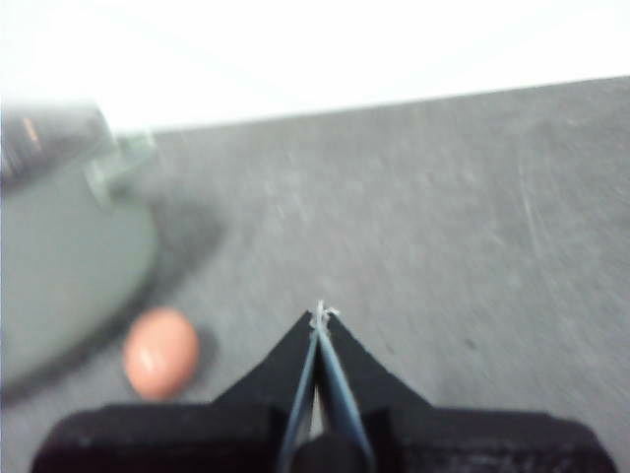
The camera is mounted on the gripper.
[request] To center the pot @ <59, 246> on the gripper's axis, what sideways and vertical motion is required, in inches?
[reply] Move 6.6 in left and 1.5 in down.
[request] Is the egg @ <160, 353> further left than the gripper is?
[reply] yes
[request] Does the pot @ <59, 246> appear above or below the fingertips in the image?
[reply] The pot @ <59, 246> appears above the fingertips in the image.
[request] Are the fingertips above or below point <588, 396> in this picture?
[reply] The fingertips appear above point <588, 396> in the picture.
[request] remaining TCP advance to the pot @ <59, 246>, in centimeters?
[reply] Around 14.9 cm to go.
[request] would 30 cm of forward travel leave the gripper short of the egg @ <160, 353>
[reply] no
